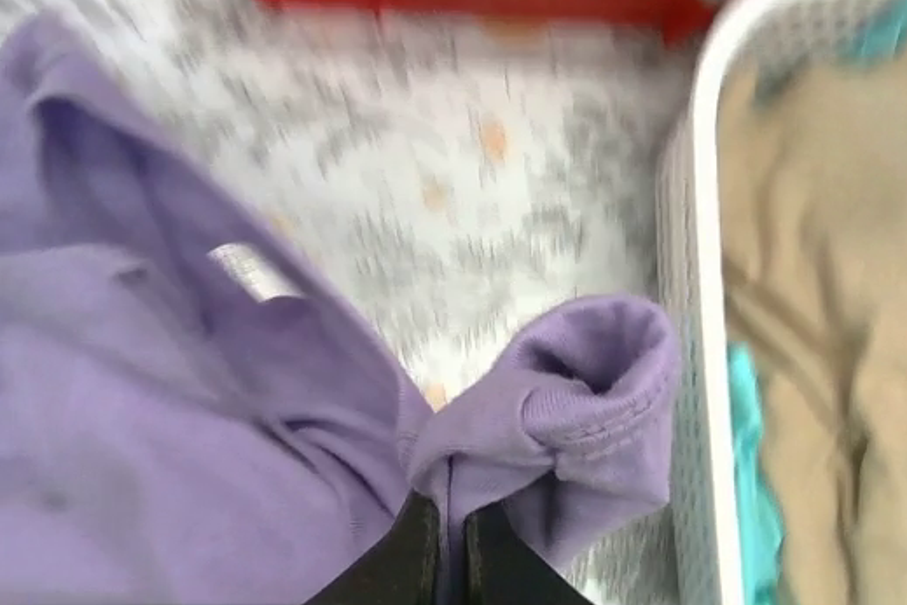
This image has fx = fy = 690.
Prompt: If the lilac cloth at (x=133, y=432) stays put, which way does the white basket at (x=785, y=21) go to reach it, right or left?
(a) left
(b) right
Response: a

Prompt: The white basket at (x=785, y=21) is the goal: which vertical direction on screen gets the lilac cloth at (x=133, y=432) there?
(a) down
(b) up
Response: b

